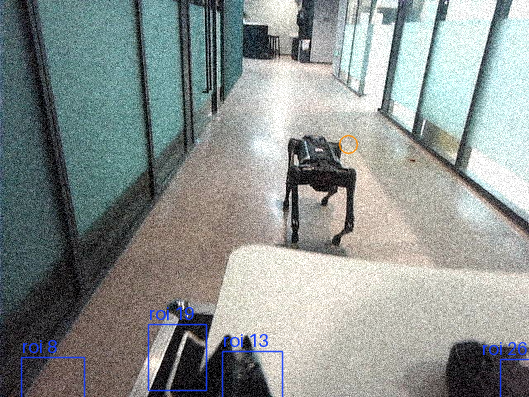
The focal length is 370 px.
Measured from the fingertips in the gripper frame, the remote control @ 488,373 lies 8.7 inches right, 9.9 inches down and 7.1 inches forward.
